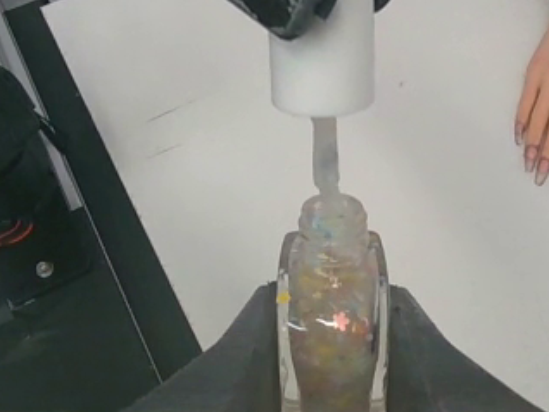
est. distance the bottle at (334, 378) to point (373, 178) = 0.474 meters
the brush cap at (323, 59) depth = 0.099 meters
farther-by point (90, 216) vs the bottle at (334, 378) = 0.483 meters
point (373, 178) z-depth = 0.584 meters
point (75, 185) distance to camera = 0.619 meters
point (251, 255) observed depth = 0.560 meters
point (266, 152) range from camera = 0.613 meters
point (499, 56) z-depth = 0.641 meters
